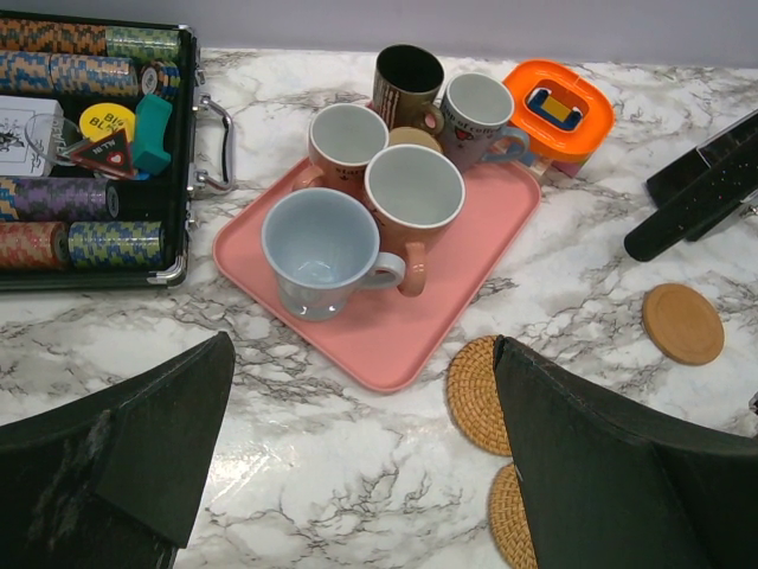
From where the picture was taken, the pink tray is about 420 mm away.
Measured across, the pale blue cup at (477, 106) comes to 78 mm.
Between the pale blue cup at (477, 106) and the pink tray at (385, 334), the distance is 247 mm.
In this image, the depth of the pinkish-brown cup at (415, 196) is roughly 399 mm.
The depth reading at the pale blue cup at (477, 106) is 463 mm.
